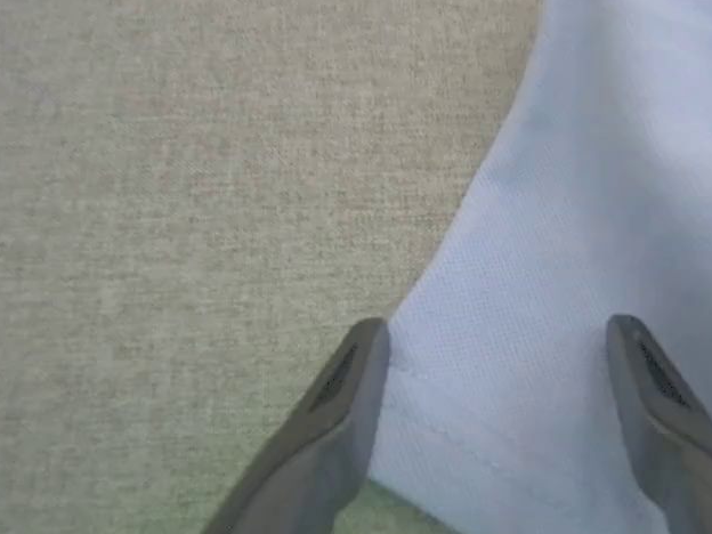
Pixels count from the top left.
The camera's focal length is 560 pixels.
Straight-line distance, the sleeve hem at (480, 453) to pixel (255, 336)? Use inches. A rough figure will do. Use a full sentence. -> The distance separating the sleeve hem at (480, 453) and pixel (255, 336) is roughly 2 inches.
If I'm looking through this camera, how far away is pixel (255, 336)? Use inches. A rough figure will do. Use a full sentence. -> The distance from the camera to pixel (255, 336) is 4 inches.
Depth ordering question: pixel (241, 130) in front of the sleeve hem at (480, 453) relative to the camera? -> No
